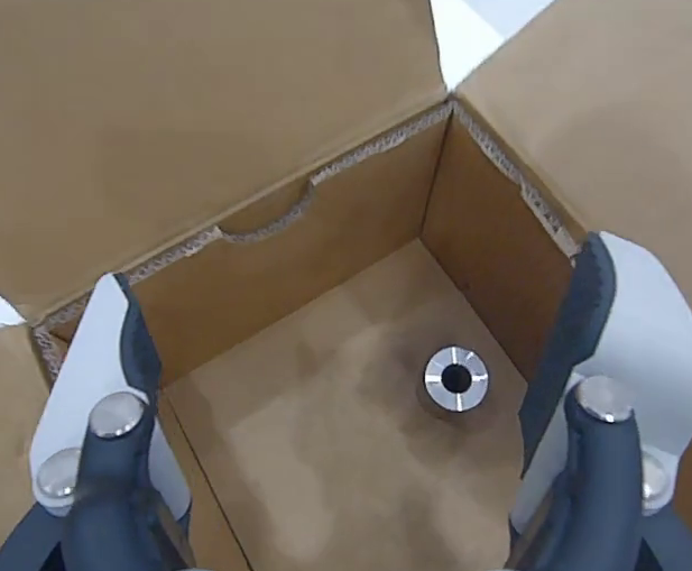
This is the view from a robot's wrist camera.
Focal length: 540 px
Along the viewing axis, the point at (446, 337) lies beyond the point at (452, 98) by 0.108 meters.
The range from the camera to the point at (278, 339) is 0.390 meters.
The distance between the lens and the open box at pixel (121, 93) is 0.205 meters.
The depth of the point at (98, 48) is 0.193 meters.
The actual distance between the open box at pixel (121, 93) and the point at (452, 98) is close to 0.159 meters.
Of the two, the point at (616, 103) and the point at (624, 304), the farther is the point at (616, 103).
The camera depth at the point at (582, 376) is 0.085 meters.
